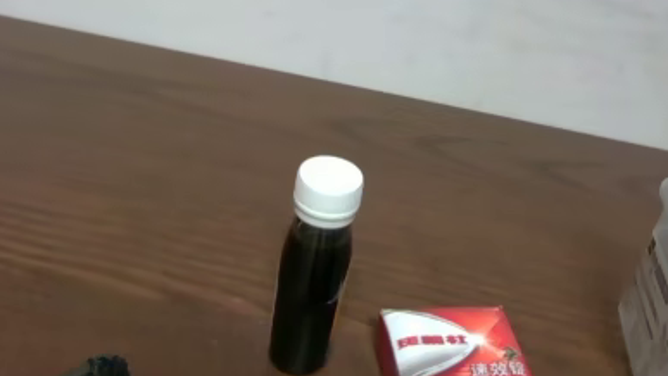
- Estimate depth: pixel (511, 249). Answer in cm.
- 41.1 centimetres
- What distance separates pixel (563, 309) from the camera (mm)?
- 366 millimetres
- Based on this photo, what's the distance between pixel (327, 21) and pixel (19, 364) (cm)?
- 40.2 centimetres
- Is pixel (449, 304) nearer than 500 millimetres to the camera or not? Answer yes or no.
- yes
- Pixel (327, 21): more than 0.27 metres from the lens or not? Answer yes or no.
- yes
